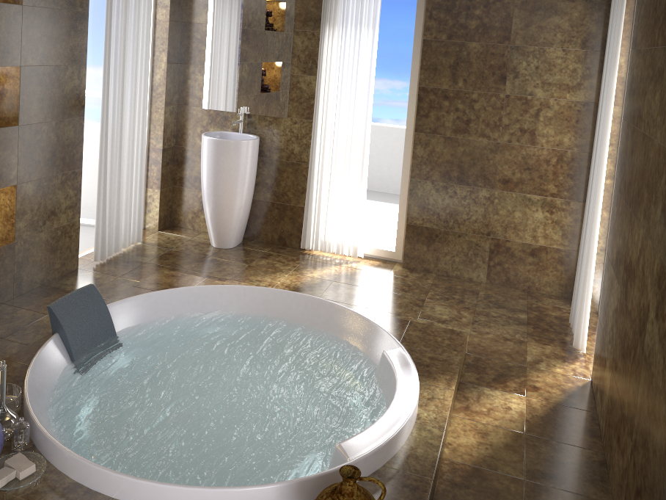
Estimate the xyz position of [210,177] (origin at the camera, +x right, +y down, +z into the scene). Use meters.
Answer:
(-0.96, -0.56, 4.93)

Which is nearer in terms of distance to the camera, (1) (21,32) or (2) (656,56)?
(2) (656,56)

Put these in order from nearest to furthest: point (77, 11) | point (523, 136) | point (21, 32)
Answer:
point (21, 32) → point (77, 11) → point (523, 136)

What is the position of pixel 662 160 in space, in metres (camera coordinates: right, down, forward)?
(1.17, -0.32, 2.27)

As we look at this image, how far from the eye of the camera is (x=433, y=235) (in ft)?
16.3

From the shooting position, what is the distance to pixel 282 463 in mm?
2700

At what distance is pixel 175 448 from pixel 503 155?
3043 mm

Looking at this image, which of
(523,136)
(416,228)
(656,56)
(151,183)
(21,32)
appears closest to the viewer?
(656,56)

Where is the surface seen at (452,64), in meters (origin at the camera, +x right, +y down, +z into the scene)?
(0.89, -1.36, 4.56)

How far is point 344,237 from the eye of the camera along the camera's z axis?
16.9 feet

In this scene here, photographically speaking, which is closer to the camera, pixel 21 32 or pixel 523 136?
pixel 21 32

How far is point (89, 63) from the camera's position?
511 centimetres

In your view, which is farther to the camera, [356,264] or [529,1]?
[356,264]

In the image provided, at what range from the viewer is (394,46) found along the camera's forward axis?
19.4 m

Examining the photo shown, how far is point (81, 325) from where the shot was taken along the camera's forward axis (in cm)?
332

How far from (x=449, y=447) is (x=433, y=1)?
301 centimetres

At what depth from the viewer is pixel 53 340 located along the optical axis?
3175 millimetres

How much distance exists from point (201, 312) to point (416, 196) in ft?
6.30

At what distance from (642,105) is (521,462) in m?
1.61

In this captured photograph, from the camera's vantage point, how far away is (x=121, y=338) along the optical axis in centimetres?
350

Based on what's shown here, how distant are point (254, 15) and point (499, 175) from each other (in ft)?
7.54

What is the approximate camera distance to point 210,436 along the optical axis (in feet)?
9.23

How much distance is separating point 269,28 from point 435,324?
2.58 metres
